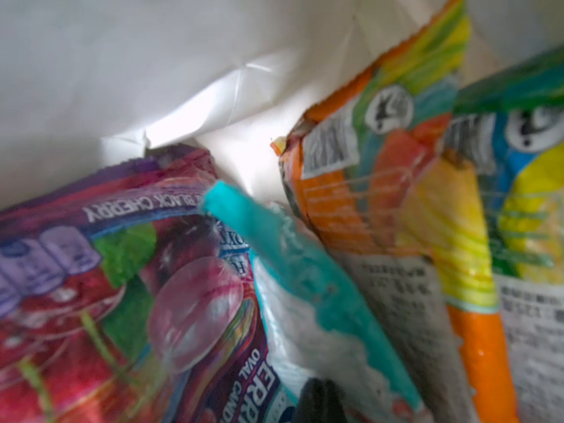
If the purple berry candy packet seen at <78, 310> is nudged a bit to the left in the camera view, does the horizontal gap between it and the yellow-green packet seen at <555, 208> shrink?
No.

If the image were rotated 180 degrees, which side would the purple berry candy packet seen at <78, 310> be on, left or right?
Right.

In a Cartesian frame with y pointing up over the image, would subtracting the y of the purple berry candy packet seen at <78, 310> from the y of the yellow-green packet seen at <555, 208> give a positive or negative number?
Positive.

